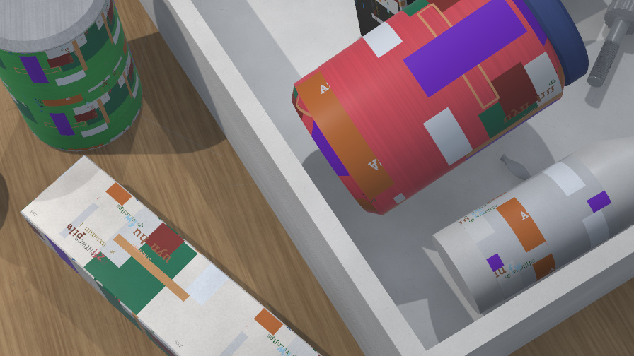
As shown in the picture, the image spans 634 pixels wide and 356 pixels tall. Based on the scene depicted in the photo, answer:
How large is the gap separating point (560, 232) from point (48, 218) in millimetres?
271

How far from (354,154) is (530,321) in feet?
0.39

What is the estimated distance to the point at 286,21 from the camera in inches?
22.49

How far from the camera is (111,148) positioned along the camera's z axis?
20.89 inches

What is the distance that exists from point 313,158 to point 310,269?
0.07 m

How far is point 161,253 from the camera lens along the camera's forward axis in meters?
0.46

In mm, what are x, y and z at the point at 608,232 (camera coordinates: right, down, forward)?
(151, 28, 448)

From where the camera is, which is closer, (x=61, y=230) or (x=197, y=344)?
(x=197, y=344)

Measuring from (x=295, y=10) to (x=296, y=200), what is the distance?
0.608ft

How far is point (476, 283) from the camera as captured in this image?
439 millimetres

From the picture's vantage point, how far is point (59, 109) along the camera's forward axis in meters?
0.48

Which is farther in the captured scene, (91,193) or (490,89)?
(91,193)

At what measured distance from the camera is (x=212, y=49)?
0.47 meters

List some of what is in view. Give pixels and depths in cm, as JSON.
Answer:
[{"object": "bolt", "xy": [619, 28], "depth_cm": 54.6}, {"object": "jar", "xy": [436, 90], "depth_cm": 42.9}]

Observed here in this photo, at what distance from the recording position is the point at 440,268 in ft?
1.61

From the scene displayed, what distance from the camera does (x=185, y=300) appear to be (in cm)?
44.7

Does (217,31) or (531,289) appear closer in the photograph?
(531,289)

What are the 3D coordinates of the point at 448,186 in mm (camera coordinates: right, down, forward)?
(78, 5, 514)
